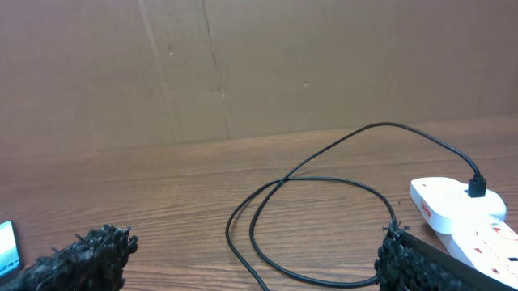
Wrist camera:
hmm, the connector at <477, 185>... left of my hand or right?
right

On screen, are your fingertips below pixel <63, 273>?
No.

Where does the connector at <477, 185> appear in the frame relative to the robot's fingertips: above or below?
Above.

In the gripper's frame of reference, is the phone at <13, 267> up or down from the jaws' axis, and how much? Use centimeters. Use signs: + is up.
-22.8

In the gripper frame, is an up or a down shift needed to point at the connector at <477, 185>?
down

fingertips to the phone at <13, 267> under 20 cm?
No.

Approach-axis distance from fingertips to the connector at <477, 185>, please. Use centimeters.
15.3

